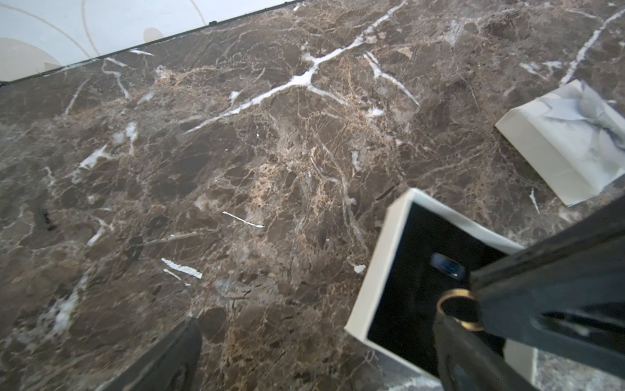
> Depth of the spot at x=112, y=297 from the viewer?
about 5.1 inches
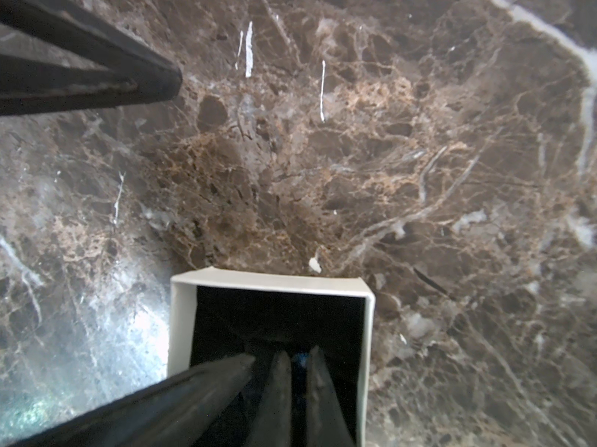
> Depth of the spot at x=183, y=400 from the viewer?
about 2.7 inches
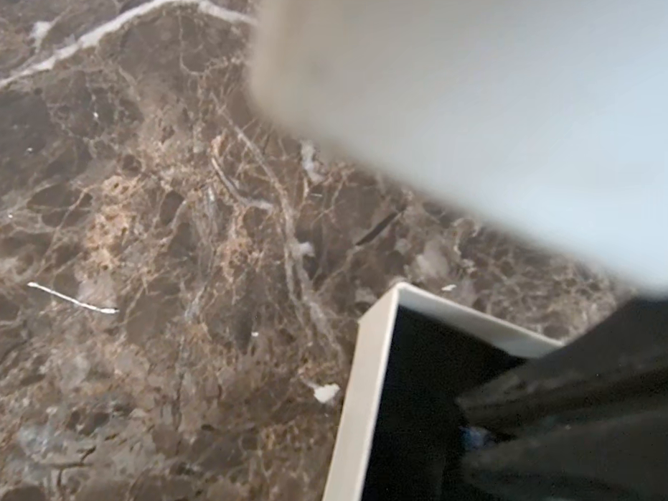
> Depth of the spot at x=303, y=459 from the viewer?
about 5.1 inches
